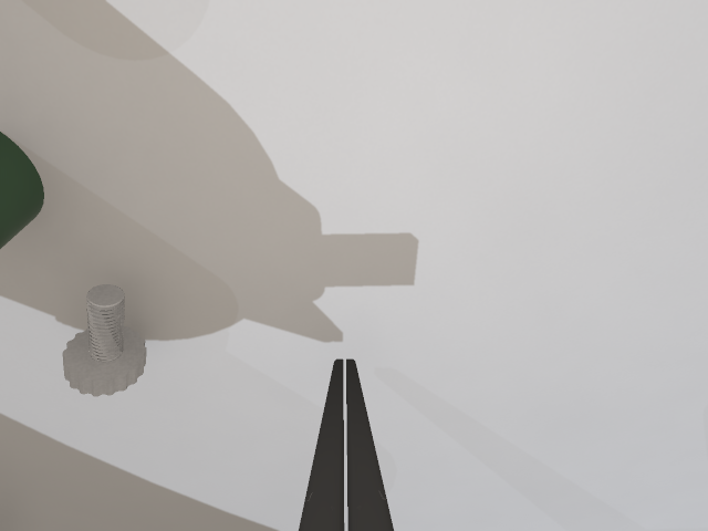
What's the camera's distance to the bolt near (105, 347)? Tell me briefly. -> 10.5 cm, roughly.
What's the camera's distance to the spot at pixel (649, 366)? Tell me briefly. -> 13.8 cm, roughly.
What's the camera's distance to the spot at pixel (413, 313)? Tell me briefly. -> 11.9 cm, roughly.
What's the camera's distance to the spot at pixel (683, 93)? Tell me briefly. -> 8.4 cm, roughly.
What's the camera's distance to the spot at pixel (268, 413)? Tell me briefly. -> 14.7 cm, roughly.
What's the camera's distance to the spot at pixel (383, 196)? Tell me briefly. -> 9.6 cm, roughly.
Depth estimate for the spot at pixel (377, 426), please. Tell me briefly. -> Approximately 15.4 cm.
